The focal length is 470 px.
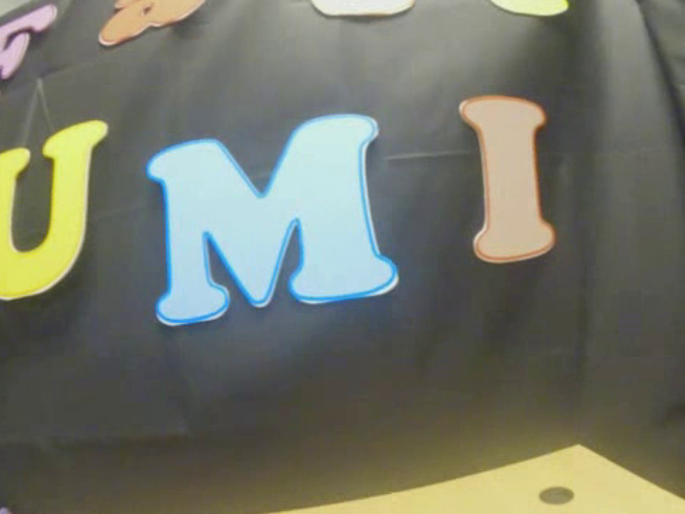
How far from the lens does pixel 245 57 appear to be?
72.0cm

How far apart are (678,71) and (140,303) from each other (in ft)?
3.397

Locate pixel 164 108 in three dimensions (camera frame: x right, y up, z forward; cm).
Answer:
(-30.8, 29.1, 69.4)

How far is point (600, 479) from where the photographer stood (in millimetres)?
530

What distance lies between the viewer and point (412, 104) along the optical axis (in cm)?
72.6

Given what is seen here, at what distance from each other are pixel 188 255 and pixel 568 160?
65.3 cm

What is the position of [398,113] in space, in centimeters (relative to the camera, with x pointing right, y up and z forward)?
(8.1, 27.2, 72.2)

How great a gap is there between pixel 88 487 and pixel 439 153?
0.872 metres

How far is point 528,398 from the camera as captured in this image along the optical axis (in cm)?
68.5

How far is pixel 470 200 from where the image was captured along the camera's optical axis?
71.5 cm

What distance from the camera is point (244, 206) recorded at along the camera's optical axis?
0.679 metres

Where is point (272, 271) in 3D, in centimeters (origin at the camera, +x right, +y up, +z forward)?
(-10.4, -2.1, 67.1)

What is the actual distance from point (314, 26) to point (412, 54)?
0.189m

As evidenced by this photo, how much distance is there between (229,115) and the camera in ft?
2.299

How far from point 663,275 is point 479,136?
1.351ft

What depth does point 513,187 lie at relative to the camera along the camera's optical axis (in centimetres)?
70.5

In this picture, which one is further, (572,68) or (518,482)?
(572,68)

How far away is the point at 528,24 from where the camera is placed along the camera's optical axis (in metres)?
0.760

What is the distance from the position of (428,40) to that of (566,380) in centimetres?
74.4
